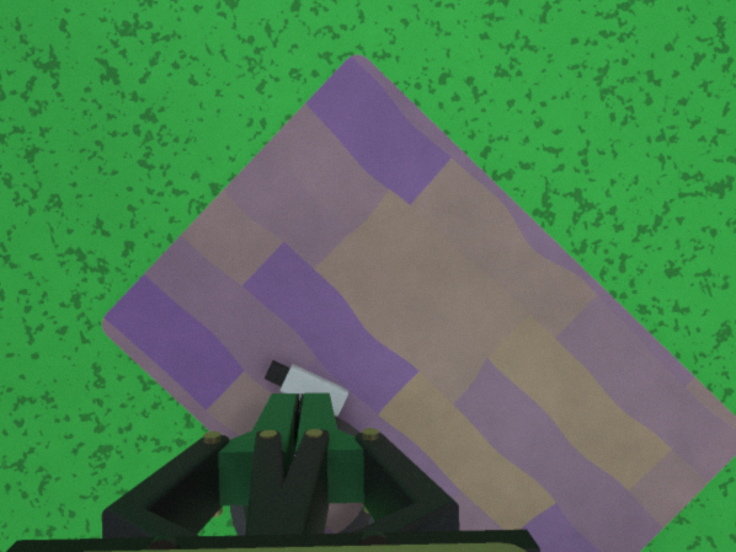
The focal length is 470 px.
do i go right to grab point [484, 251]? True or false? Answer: true
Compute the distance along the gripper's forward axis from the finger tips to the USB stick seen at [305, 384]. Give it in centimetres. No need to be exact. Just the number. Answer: 12
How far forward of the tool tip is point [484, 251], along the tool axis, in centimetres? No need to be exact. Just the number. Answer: 13
